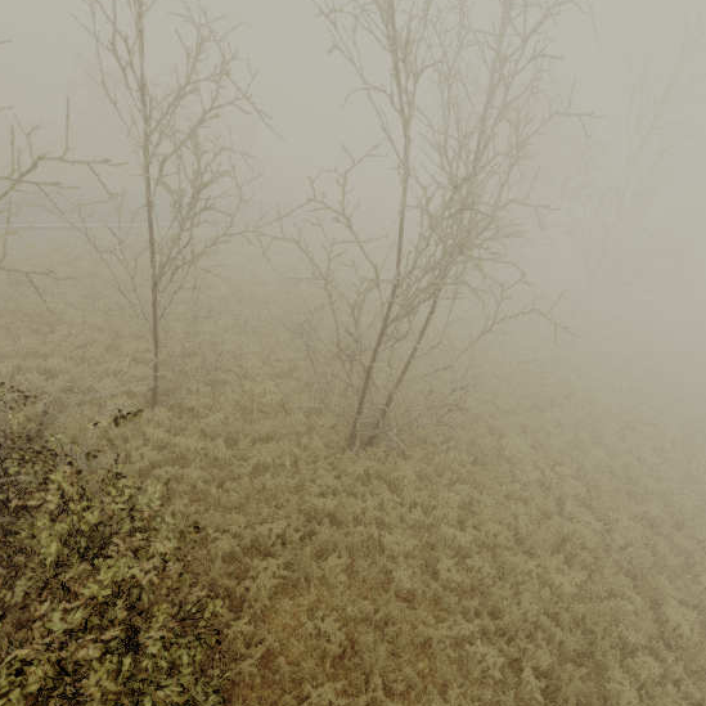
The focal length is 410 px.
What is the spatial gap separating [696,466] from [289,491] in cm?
1390

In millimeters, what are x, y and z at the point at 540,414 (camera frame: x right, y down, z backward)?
(6661, 2199, -14347)

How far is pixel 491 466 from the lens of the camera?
10745 millimetres

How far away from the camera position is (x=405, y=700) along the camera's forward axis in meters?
6.16

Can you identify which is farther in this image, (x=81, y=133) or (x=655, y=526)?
(x=81, y=133)

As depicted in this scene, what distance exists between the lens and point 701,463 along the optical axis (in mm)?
13562

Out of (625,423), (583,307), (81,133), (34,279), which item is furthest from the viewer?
(81,133)

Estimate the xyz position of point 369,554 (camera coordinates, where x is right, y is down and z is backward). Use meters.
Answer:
(0.34, 4.08, -8.21)

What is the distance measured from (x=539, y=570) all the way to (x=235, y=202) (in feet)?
96.6

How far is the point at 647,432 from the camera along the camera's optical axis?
14455mm

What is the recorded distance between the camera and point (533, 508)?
9.90 m

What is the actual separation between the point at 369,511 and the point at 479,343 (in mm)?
11999

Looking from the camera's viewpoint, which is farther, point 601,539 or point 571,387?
point 571,387

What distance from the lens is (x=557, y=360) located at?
1843cm

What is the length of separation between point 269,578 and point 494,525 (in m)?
5.00

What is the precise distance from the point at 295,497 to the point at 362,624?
252 cm

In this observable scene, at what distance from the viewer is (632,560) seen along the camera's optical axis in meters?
9.38

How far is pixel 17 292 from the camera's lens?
41.0 feet

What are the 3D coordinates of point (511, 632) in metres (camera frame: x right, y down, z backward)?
(2.79, 4.93, -7.08)

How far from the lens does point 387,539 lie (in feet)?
26.7

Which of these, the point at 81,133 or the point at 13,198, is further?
the point at 81,133

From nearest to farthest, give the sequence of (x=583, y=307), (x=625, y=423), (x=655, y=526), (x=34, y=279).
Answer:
(x=655, y=526)
(x=34, y=279)
(x=625, y=423)
(x=583, y=307)
